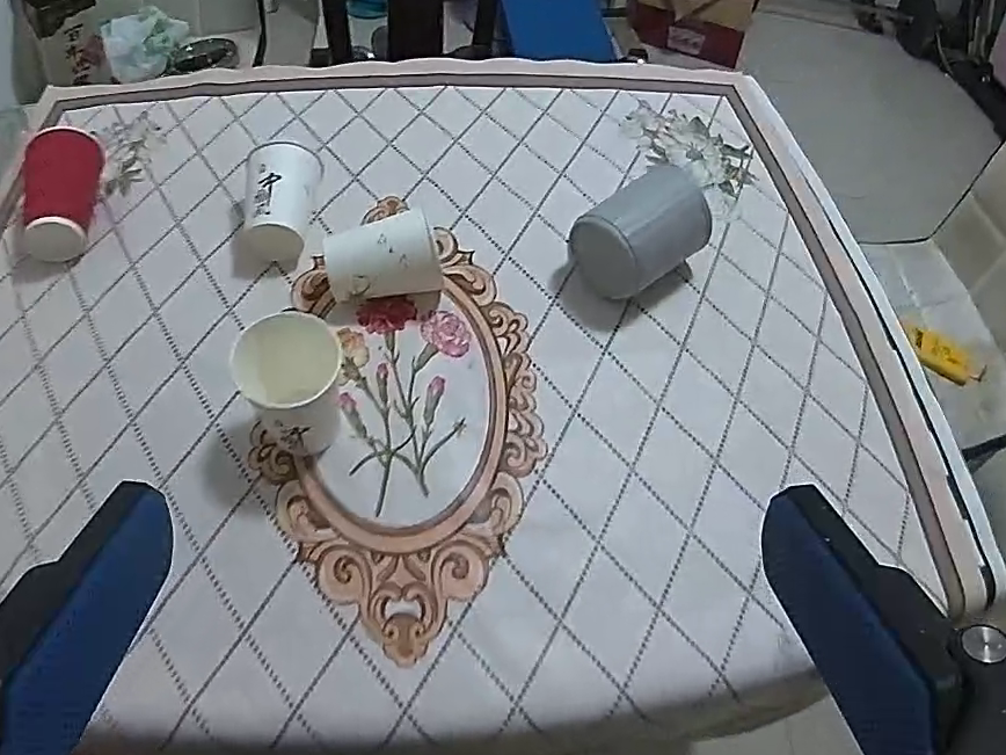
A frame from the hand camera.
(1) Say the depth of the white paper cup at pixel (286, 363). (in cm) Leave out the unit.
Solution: 45.3
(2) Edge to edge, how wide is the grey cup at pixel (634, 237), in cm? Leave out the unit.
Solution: 7.7
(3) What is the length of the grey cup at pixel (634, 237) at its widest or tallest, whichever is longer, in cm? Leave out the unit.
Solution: 12.6
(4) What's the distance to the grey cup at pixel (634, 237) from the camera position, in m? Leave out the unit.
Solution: 0.551
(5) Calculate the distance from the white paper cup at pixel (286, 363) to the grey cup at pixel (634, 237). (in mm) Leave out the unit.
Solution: 281
